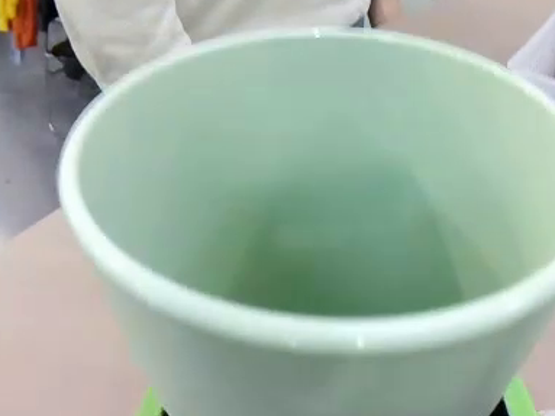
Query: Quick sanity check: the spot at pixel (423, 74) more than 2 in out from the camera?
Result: yes
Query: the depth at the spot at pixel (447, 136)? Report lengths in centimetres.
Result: about 10.3 cm
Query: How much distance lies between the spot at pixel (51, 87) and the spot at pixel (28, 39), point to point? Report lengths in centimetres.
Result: about 40.5 cm
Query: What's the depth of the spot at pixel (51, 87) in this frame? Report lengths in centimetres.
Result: about 269.0 cm
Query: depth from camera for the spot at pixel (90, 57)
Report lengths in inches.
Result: about 16.7 in
